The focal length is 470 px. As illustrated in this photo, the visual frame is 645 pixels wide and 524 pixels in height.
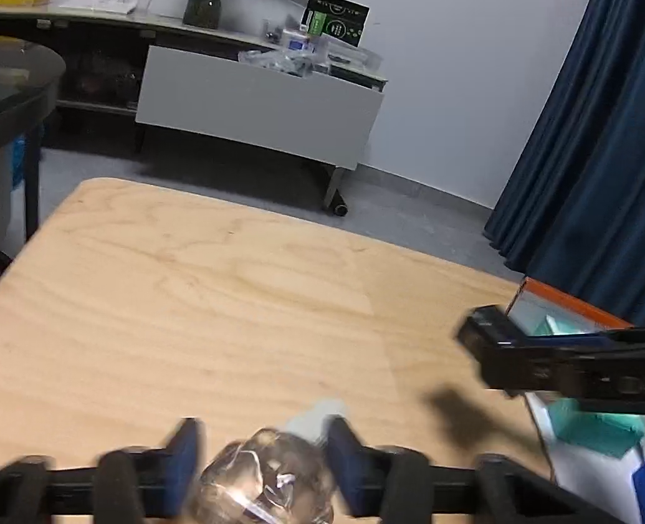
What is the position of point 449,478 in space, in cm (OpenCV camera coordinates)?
(2.9, 4.7, 9.3)

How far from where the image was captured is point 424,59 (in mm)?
1588

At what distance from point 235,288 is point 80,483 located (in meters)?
0.210

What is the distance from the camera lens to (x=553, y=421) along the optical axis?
27.3cm

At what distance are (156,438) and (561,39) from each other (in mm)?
1988

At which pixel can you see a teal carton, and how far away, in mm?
(596,427), 254 mm

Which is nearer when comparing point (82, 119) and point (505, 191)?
point (82, 119)

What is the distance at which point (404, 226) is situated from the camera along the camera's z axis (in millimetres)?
1608

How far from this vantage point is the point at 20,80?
36.2 centimetres

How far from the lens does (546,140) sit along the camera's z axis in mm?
1572

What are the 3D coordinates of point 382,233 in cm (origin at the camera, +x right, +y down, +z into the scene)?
(19.5, -9.4, 149.3)

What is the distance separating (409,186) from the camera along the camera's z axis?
1.863 metres

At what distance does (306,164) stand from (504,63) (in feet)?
2.914

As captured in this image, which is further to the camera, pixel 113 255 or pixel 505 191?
pixel 505 191

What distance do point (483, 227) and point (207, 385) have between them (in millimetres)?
1836

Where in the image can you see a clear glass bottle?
[266,496]

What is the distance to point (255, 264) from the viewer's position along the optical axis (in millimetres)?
321

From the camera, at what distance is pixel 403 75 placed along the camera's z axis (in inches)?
63.71

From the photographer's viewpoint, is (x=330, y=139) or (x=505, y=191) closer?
(x=330, y=139)

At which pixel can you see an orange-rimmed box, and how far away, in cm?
[571,303], 34.7 cm

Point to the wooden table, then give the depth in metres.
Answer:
(204, 303), 0.266 metres
